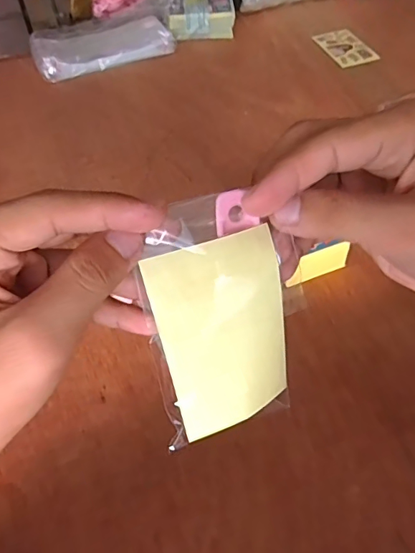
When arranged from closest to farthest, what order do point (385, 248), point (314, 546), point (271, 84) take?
1. point (385, 248)
2. point (314, 546)
3. point (271, 84)

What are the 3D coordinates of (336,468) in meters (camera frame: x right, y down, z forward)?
(0.088, 0.132, 0.322)

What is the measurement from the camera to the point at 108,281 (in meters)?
0.175

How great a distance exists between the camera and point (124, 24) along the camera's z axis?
699 millimetres

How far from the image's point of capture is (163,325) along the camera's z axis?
0.652 ft

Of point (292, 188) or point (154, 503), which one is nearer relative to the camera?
point (292, 188)

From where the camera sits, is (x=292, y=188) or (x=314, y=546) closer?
(x=292, y=188)

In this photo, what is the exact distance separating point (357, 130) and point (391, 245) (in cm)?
4.8

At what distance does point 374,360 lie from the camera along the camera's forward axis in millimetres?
371

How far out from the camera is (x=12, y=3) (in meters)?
0.881

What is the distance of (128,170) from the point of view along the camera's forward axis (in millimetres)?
523

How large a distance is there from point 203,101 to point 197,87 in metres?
0.036

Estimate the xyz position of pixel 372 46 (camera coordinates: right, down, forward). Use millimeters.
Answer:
(241, -335, 692)

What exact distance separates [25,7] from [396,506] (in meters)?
0.966

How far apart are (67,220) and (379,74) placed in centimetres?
60.5

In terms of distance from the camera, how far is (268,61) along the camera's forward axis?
67.2 centimetres

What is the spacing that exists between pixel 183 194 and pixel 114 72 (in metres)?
0.266

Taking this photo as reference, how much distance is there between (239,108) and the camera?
0.599 m

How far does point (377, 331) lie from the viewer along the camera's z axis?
0.388 m

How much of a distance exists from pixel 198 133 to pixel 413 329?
33.2cm

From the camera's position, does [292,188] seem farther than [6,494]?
No

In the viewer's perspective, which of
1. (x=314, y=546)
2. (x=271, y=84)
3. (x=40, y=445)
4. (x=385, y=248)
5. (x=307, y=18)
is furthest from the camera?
(x=307, y=18)

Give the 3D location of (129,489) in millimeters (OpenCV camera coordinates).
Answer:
(-52, 143, 315)
